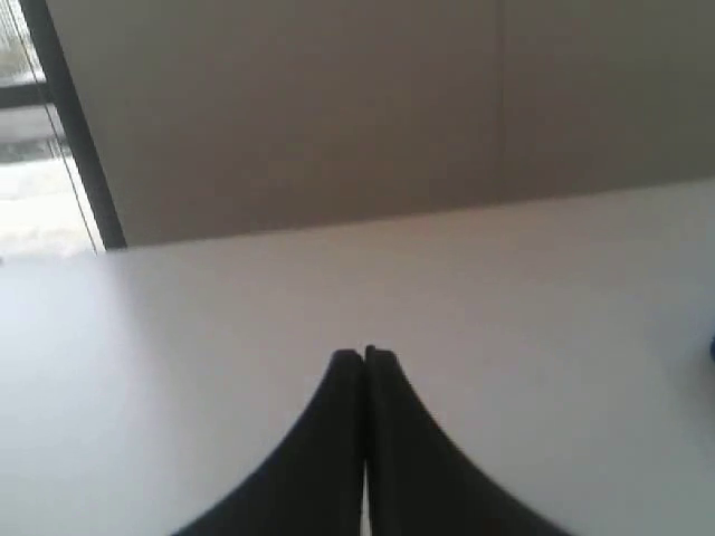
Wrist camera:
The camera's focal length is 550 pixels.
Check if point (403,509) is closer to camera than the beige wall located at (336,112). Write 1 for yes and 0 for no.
1
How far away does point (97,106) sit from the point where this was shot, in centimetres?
Roughly 73.9 centimetres.
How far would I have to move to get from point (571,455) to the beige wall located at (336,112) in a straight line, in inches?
Around 21.3 inches.
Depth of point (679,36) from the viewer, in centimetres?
About 75.9 centimetres from the camera.
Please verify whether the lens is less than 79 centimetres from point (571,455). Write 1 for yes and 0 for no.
1
